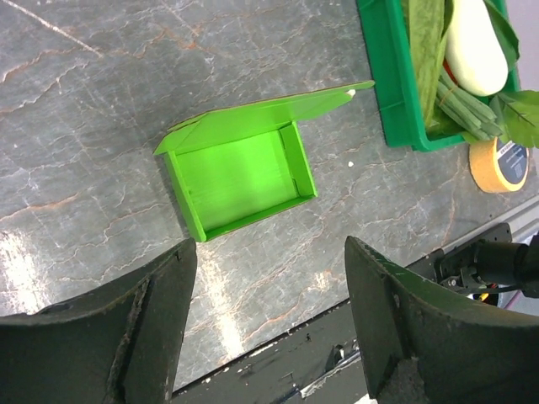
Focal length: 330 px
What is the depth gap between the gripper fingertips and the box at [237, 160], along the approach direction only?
Approximately 15.8 centimetres.

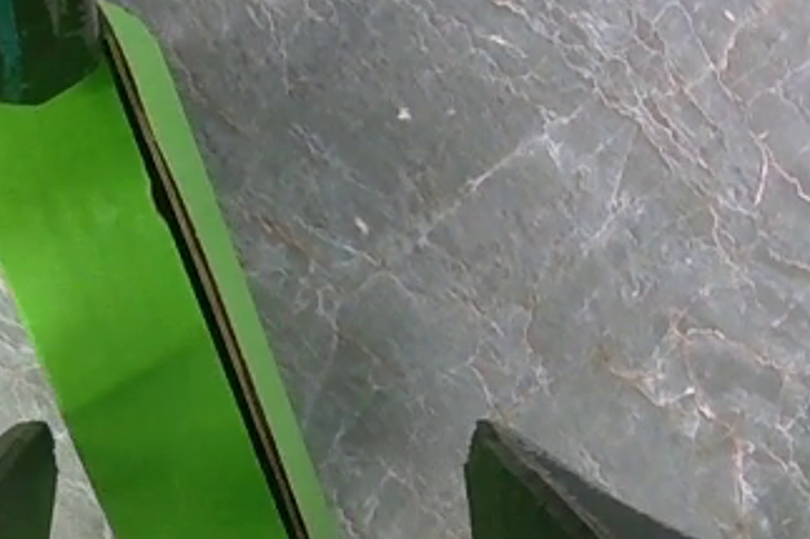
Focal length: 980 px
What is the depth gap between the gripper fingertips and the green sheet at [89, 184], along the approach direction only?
Approximately 1.3 centimetres.

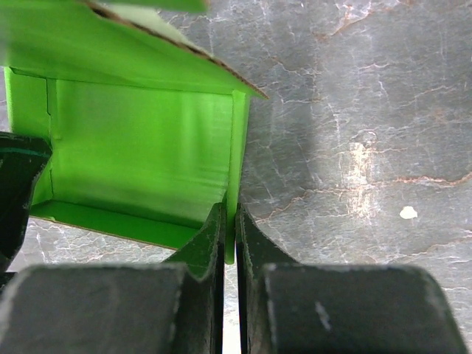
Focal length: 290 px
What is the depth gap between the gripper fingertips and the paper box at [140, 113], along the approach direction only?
Approximately 5.0 centimetres.

